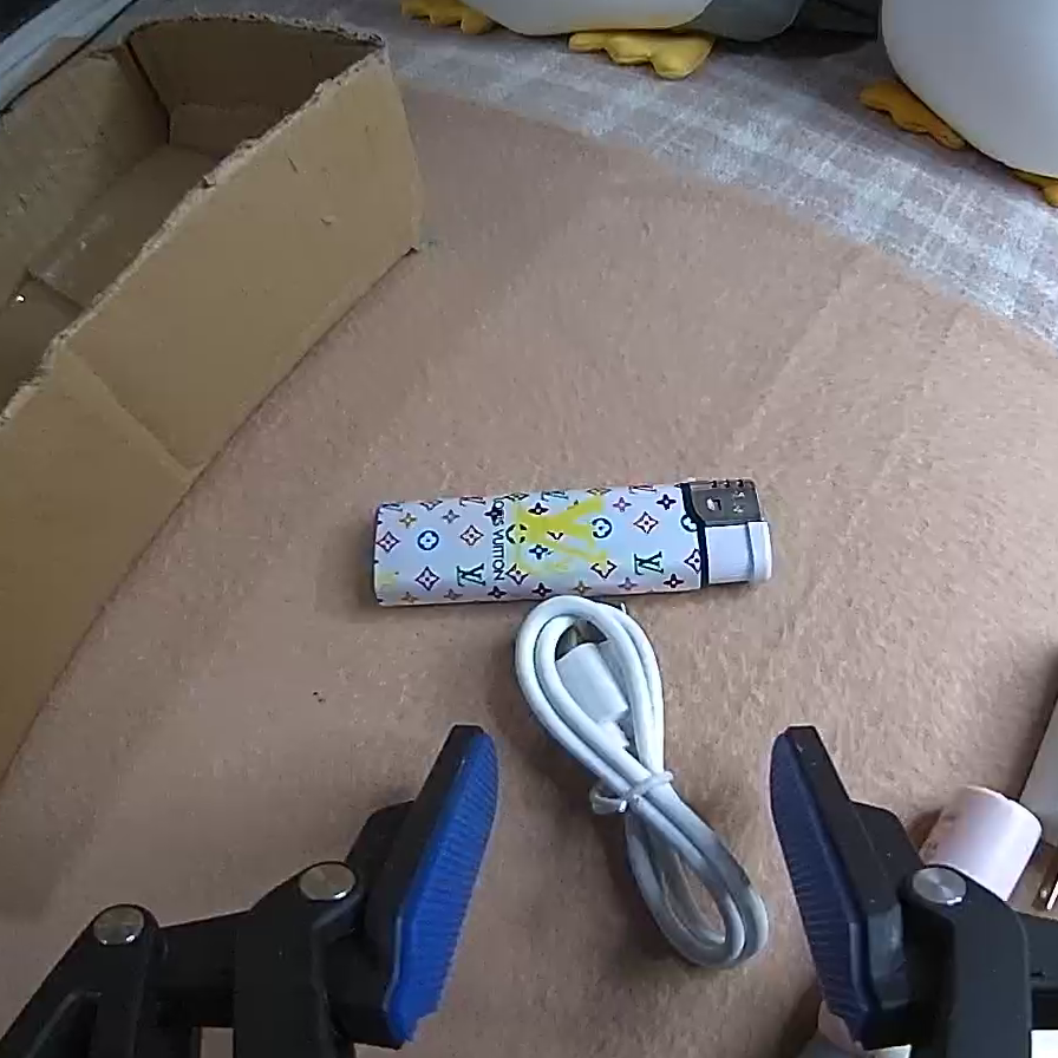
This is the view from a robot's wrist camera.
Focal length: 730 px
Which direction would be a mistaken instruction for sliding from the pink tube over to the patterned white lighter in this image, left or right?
Right.

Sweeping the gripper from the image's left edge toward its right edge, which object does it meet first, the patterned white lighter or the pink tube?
The patterned white lighter.

